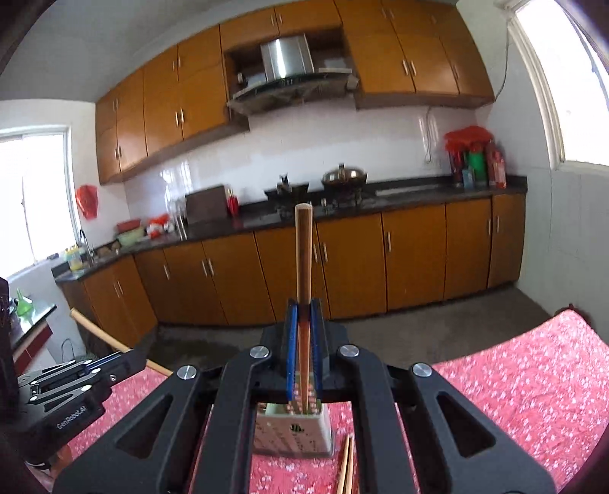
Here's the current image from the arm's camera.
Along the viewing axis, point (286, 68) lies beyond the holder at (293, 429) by one hundred eight centimetres.
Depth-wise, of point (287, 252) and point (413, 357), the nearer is point (413, 357).
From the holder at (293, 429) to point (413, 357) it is one hundred thirteen centimetres.
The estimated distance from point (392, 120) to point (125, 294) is two hundred fifty centimetres.
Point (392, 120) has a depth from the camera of one hundred fifty-eight centimetres.
